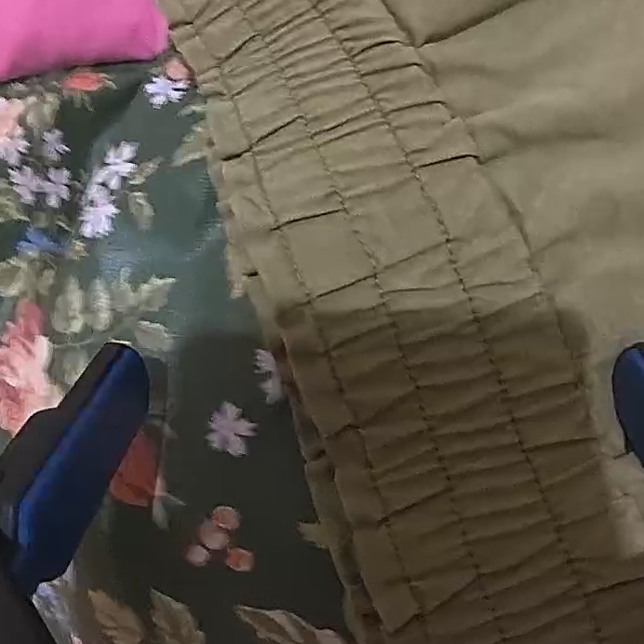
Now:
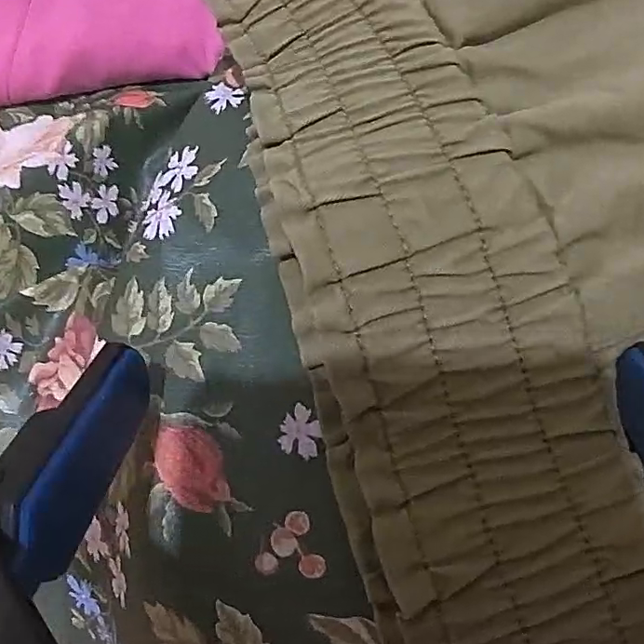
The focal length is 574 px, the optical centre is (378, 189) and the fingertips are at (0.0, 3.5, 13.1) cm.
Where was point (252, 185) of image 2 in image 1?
[209, 196]
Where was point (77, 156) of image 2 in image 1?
[28, 141]
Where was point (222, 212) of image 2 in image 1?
[158, 212]
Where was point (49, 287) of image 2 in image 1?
[1, 272]
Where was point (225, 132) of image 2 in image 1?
[164, 131]
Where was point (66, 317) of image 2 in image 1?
[17, 303]
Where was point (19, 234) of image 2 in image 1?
out of view
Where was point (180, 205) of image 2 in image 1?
[116, 203]
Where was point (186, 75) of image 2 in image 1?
[136, 57]
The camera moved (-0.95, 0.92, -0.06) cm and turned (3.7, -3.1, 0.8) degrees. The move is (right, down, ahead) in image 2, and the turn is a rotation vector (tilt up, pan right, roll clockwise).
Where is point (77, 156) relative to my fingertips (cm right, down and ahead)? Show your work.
In image 1: (28, 141)
Lens distortion: too large to triangulate
Depth by eye ≈ 22.1 cm
Right of the camera ≈ -12.9 cm
Down from the camera ≈ -1.4 cm
Offset = (right, down, depth) - fingertips = (-12.9, -1.4, 22.1) - (0.0, 3.5, 13.1) = (-12.9, -4.9, 9.0) cm
Would the fingertips close on that exact spot? no
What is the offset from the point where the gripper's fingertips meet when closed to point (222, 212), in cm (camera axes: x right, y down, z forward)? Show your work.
In image 1: (158, 212)
Lens distortion: small
With the camera's turn undone = (158, 212) rotated by (-3.7, 3.1, -0.8) degrees = (193, 251)
Parallax in y = 251 - 212 = 39 px
Pixels from centre = 251 - 189 = 62 px
Depth = (focal length * move down - pixels from centre * move ahead) / parallax = (574 * 0.92 - 62 * (-0.06)) / 39 = (528.08 - (-3.72)) / 39 = 531.8 / 39 = 13.6 cm
Right of the camera = (x - centre x) * depth / focal length = (222 - 378) * 13.6 / 574 = -3.7 cm
Down from the camera = (y - centre y) * depth / focal length = (212 - 189) * 13.6 / 574 = 0.5 cm
Offset = (right, down, depth) - fingertips = (-3.7, 0.5, 13.6) - (0.0, 3.5, 13.1) = (-3.7, -3.0, 0.5) cm
Would the fingertips close on that exact spot? no
